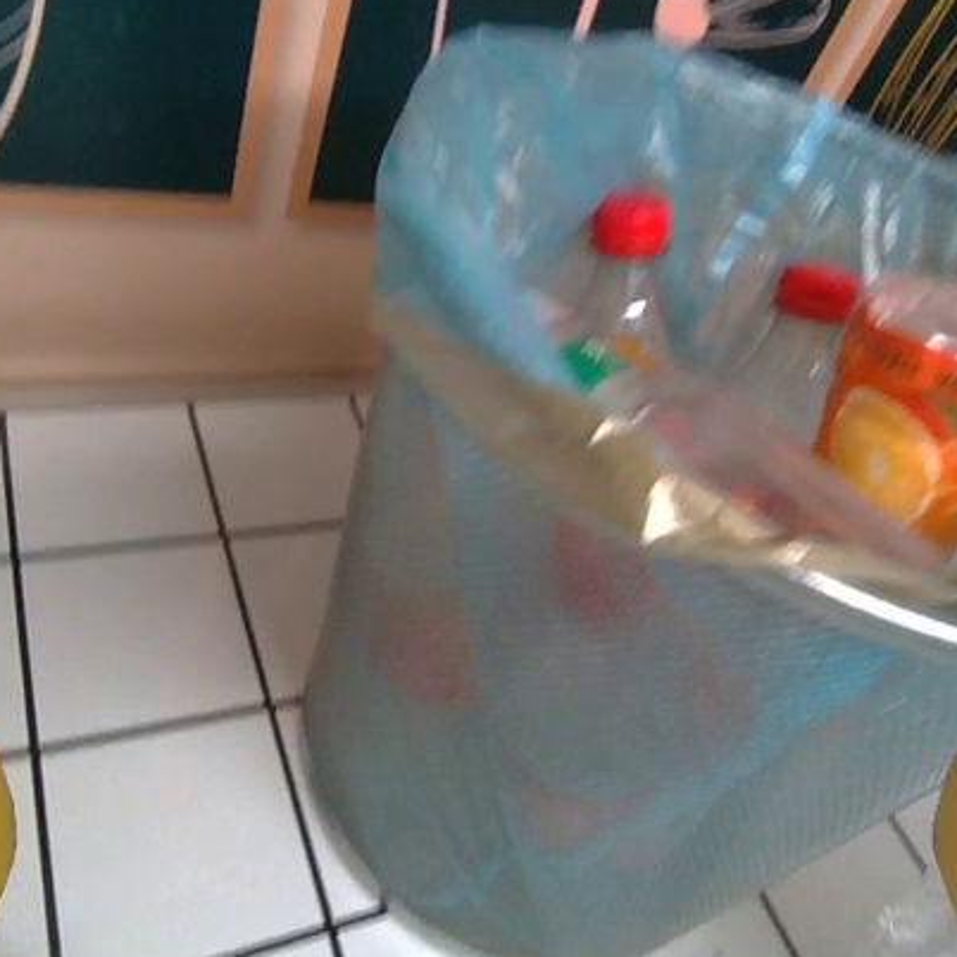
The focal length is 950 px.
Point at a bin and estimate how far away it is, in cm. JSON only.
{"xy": [598, 708], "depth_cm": 23.7}
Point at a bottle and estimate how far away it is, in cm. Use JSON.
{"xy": [784, 379], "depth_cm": 39.1}
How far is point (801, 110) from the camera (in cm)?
35.9
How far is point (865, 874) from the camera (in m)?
0.462
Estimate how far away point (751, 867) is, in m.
0.295
